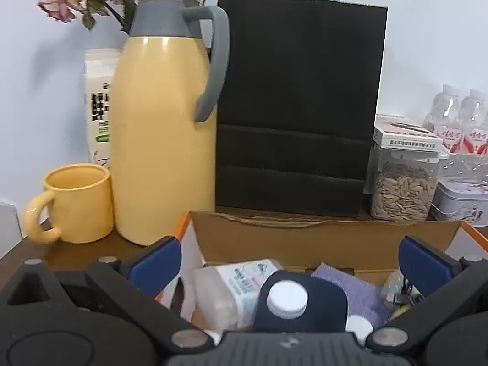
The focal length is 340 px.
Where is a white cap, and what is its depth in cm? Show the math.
Location: (287, 299)
Edges: (268, 293), (306, 306)
Size in pixels = √((306 − 268)² + (306 − 293)²) = 40 px
Real size ≈ 2.9 cm
Distance from the camera = focal length × real size ÷ size in pixels = 340 × 2.9 ÷ 40 = 24.6 cm
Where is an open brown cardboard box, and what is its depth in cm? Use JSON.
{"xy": [325, 238], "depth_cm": 36.7}
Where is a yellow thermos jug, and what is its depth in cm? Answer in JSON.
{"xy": [162, 132], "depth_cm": 35.7}
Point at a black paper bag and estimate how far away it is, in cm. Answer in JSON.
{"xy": [300, 104], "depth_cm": 49.8}
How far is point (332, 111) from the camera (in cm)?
49.7
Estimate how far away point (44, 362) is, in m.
0.042
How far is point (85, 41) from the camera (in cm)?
56.6
